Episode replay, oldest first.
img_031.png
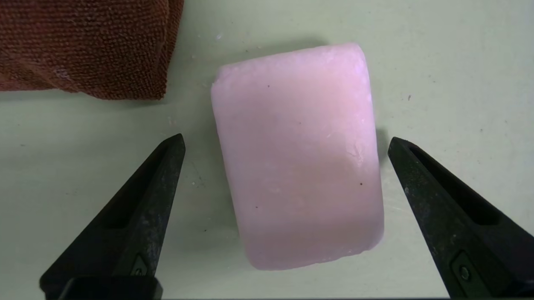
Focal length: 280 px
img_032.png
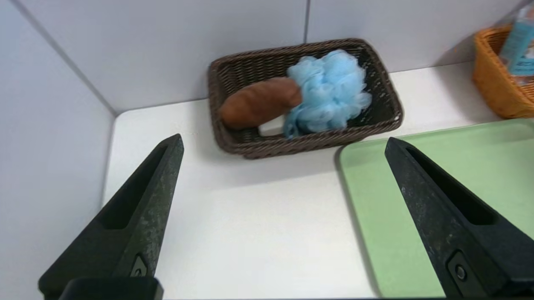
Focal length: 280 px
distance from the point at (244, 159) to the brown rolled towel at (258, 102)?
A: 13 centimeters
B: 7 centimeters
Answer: A
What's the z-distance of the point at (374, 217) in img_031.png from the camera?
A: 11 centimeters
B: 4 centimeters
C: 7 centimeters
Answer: A
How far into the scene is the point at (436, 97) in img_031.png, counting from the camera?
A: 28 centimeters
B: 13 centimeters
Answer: B
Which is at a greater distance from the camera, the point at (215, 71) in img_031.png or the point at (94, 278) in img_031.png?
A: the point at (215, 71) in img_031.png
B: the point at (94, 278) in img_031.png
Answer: A
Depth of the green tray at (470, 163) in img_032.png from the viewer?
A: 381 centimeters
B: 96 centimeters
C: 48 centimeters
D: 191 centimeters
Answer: C
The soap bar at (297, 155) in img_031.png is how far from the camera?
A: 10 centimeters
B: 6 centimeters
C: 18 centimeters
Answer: A
